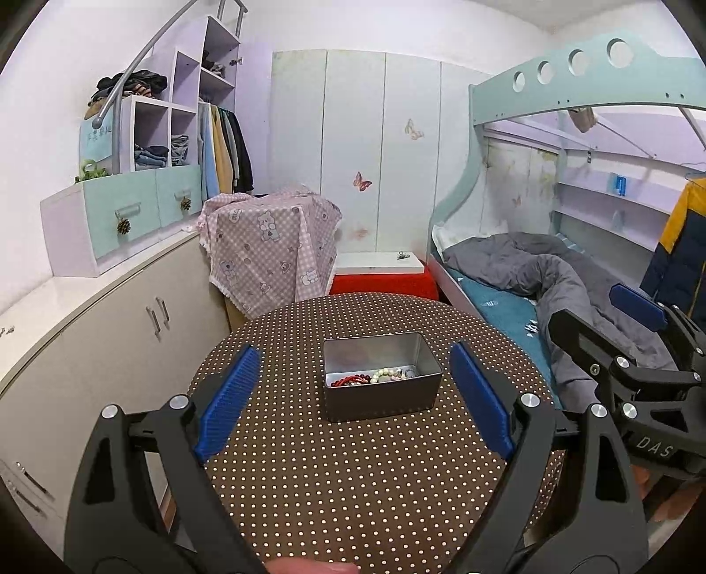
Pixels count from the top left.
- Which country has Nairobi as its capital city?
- Kenya
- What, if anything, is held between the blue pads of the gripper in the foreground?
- Nothing; the gripper is empty.
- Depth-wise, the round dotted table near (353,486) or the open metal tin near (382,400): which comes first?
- the round dotted table
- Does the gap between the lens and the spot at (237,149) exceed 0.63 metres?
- yep
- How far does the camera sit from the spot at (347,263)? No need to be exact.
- approximately 1.7 metres
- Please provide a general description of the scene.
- The photo shows a small bedroom with a round, dotted table in the centre, on which an open box containing beaded items rests. Cabinets and hanging clothes are on the left, and a bed with a pale green frame is on the right. Parts of a black gripper with blue pads appear in the foreground.
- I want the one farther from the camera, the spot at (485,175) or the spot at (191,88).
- the spot at (485,175)
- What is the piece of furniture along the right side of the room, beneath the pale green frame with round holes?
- It is a bed with rumpled grey bedding on it.
